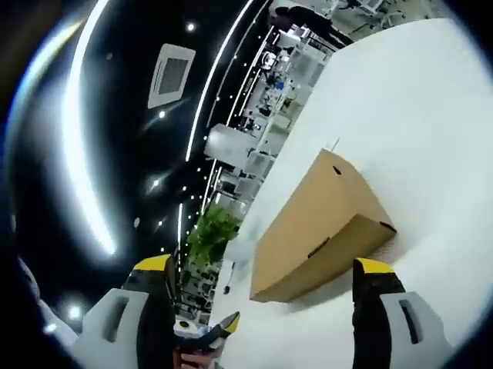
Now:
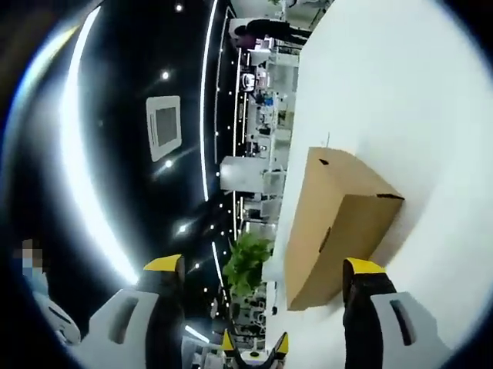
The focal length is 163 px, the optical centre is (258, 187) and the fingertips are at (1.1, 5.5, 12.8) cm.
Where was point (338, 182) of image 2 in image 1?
[349, 197]
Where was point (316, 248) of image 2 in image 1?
[305, 252]
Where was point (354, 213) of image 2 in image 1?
[356, 231]
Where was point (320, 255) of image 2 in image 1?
[307, 260]
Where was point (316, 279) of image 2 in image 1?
[293, 279]
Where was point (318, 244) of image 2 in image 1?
[309, 249]
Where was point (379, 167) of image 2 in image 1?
[380, 193]
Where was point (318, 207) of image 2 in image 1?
[318, 212]
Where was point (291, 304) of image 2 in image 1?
[256, 294]
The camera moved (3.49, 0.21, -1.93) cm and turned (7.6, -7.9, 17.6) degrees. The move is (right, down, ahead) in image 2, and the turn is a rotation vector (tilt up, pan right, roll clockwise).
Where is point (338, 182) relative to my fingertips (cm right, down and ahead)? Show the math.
Match in image 1: (349, 197)
Lens distortion: too large to triangulate
Depth by eye ≈ 15.1 cm
Right of the camera ≈ 8.1 cm
Down from the camera ≈ -0.5 cm
From the fingertips = (right, down, depth) − fingertips = (8.1, -0.5, 15.1) − (1.1, 5.5, 12.8) = (7.0, -6.0, 2.3) cm
If I closed now, would that point be between the fingertips? no
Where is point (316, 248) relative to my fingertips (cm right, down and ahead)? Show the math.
Match in image 1: (305, 252)
Lens distortion: small
With the camera's turn undone = (305, 252) rotated by (-7.6, 7.9, -17.6) degrees = (358, 260)
Disparity in x = 358 − 316 = 42 px
Pixels from centre = 358 − 258 = 100 px
Depth = (focal length × move right − pixels from centre × move ahead) / disparity = (163 × 3.49 − 100 × (-1.93)) / 42 = (568.87 − (-193)) / 42 = 761.87 / 42 = 18.1 cm
Right of the camera ≈ 7.1 cm
Down from the camera ≈ 7.6 cm
From the fingertips = (right, down, depth) − fingertips = (7.1, 7.6, 18.1) − (1.1, 5.5, 12.8) = (6.0, 2.1, 5.3) cm
If I closed now, would that point be between the fingertips? no
